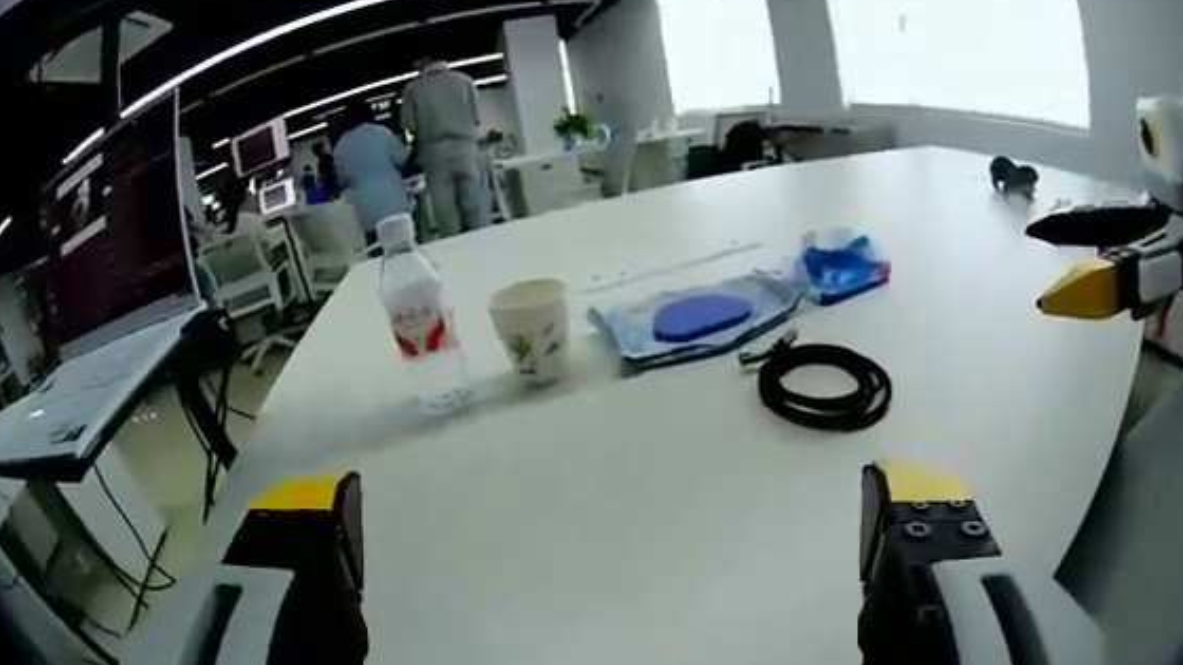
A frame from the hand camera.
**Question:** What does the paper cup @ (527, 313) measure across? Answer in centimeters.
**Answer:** My estimate is 6.1 centimeters.

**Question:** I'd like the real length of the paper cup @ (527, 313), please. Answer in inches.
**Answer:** About 3.7 inches, I think.

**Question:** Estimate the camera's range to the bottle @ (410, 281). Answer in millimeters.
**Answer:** The bottle @ (410, 281) sits about 338 millimeters away.

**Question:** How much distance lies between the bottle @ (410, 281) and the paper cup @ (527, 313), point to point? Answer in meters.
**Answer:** About 0.100 meters.

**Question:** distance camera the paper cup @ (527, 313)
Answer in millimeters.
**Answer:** The depth is 368 millimeters.

